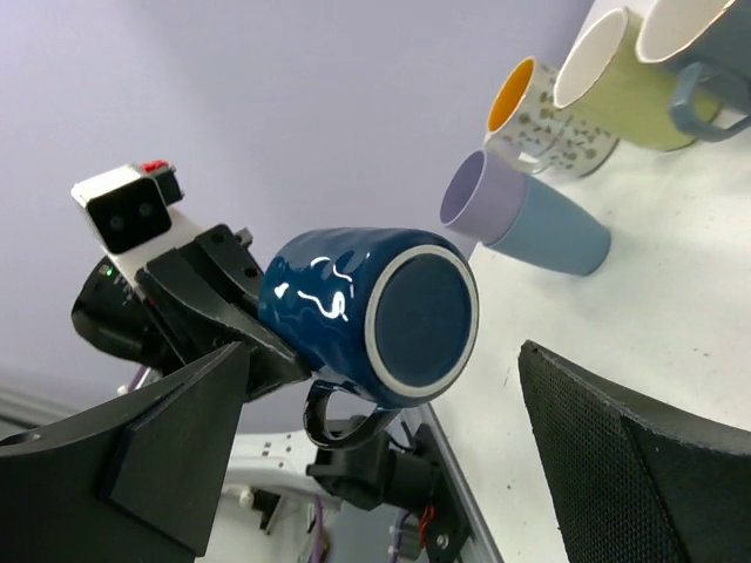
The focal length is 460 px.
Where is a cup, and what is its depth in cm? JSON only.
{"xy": [377, 305], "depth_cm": 18.5}
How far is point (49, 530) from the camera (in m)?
0.063
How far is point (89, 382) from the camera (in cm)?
76.1
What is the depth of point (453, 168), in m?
0.746
